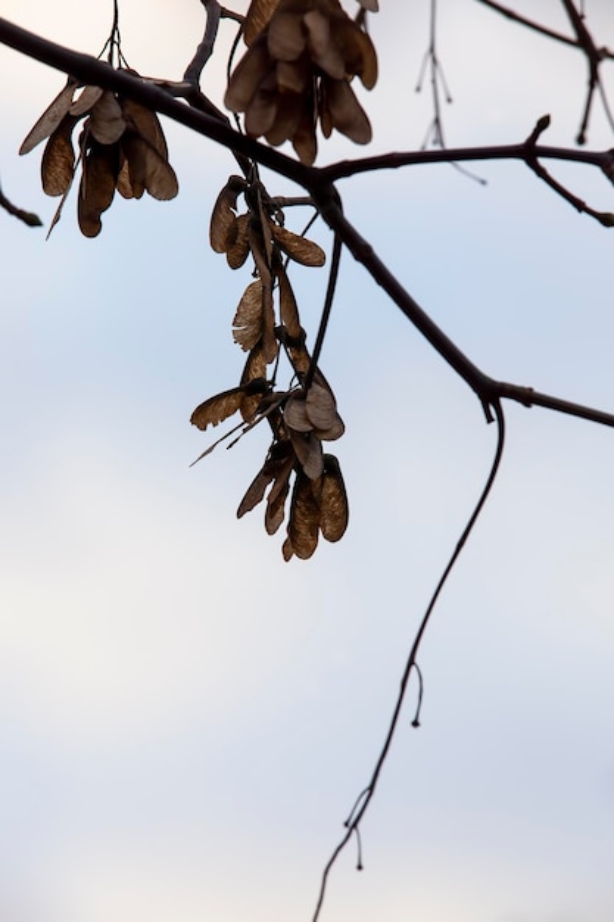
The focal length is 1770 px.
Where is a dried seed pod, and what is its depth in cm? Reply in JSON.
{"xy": [96, 186], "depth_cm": 63.0}
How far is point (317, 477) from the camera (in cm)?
64.3
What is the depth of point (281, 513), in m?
0.653
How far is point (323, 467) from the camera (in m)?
0.645
